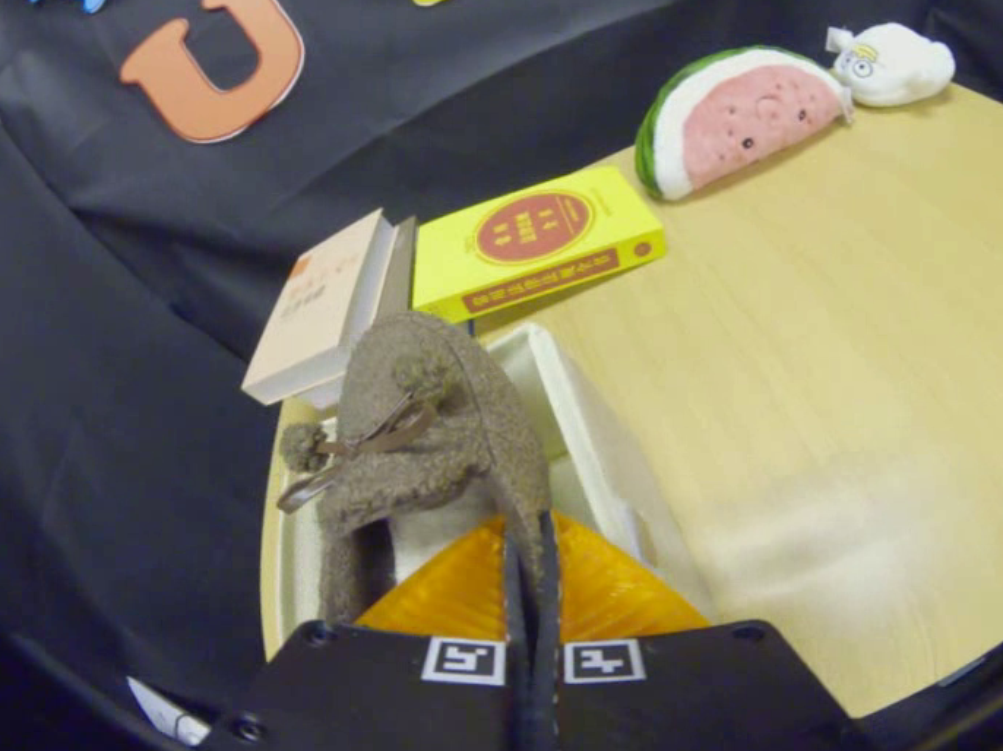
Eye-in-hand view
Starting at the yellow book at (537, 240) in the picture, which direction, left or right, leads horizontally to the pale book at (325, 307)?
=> left
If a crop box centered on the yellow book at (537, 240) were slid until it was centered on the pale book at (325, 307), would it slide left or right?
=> left
